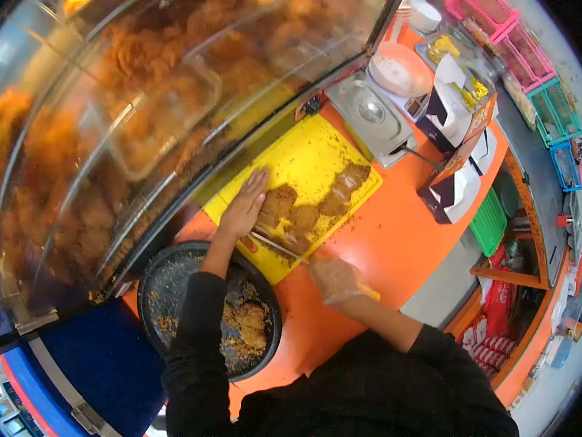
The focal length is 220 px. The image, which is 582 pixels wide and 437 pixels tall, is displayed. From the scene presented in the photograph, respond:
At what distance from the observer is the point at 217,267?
1.189 ft

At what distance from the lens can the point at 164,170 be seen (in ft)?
0.967

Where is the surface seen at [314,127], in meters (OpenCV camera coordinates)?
(0.057, -0.211, 0.487)

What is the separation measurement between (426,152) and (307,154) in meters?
0.312

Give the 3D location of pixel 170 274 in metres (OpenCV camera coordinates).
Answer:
(-0.279, 0.129, 0.454)

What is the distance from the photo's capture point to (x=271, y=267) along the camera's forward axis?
47.3cm

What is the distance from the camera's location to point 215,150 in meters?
0.357

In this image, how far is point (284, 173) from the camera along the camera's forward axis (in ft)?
1.582

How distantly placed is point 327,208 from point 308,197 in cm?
5.0

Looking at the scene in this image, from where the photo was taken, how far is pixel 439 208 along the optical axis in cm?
44.4

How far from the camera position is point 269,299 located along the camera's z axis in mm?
445

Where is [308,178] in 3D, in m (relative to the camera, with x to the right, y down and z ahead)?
(0.039, -0.085, 0.479)

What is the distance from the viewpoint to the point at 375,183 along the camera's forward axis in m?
0.485

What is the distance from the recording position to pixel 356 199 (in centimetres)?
47.9
